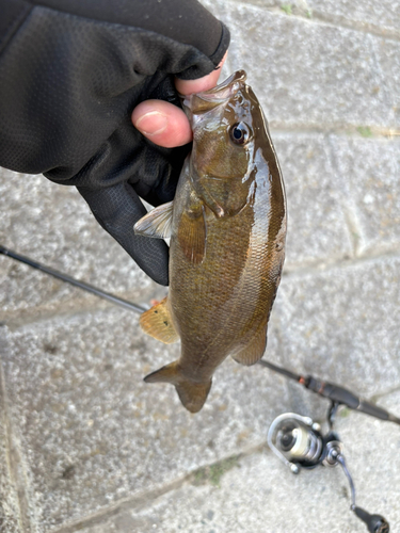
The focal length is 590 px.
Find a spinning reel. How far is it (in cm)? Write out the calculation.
Position in the image: (315, 453)
Endpoints: (278, 416), (388, 532)
Size in the image = sqrt((388 - 278)^2 + (532 - 416)^2) = 160 px
True size ≈ 14.0 cm
Distance from the camera = focal length * true size / size in the image = 590 * 14.0 / 160 = 51.6 cm
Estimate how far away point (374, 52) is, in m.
0.72
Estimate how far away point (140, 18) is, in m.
0.32
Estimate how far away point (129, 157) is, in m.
0.40
